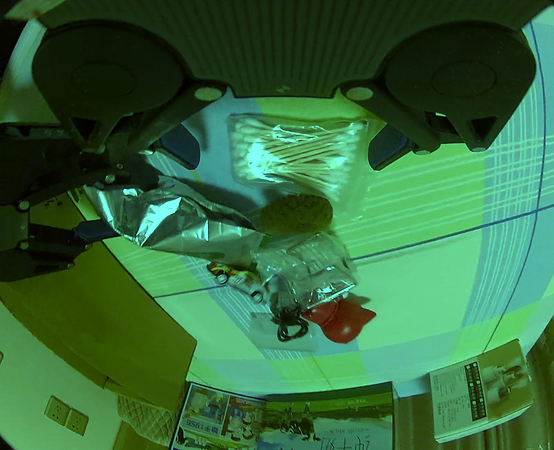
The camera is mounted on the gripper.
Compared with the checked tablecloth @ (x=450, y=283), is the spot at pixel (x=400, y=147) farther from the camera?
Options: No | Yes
No
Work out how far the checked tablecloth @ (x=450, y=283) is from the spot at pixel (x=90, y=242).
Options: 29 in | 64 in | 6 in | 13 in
13 in
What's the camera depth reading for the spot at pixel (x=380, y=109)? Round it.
3 in
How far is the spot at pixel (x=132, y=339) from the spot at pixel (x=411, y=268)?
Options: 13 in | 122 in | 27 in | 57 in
13 in
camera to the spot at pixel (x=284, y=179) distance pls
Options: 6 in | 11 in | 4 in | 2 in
6 in
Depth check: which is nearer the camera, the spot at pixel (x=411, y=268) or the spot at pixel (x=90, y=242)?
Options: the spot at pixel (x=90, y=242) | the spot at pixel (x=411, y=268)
the spot at pixel (x=90, y=242)
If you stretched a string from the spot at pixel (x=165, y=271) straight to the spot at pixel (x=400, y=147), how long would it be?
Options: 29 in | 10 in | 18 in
10 in
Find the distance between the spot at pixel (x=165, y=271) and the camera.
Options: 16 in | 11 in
11 in
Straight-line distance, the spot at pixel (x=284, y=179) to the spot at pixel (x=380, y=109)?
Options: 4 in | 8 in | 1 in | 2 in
4 in
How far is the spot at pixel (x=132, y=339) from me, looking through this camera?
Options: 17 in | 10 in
10 in
